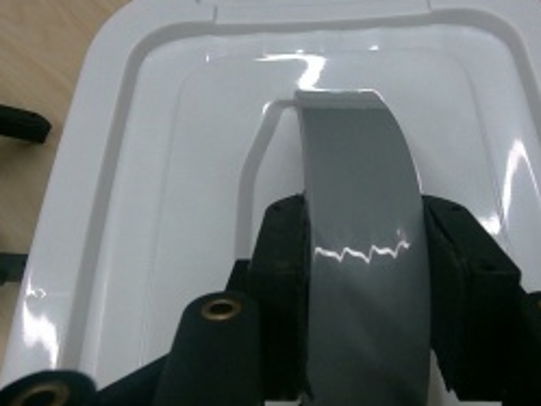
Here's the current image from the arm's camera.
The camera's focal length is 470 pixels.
Estimate depth: the point at (14, 100). [centimetres] Answer in JSON. Answer: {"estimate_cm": 35.7}
Which of the two, the point at (40, 92) or the point at (487, 339), is further from the camera? Answer in JSON. Answer: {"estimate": "point at (40, 92)"}
Check whether the distance from the camera to the point at (7, 33) exceeds 20 cm. Answer in JSON. Answer: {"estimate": true}
Would you say the point at (9, 305) is behind the point at (55, 107), depth-wise, from the camera's view? Answer in JSON. Answer: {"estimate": false}
Compute the depth of the point at (42, 5) in camera coordinates. [centimetres] Answer in JSON. Answer: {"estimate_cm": 39.4}
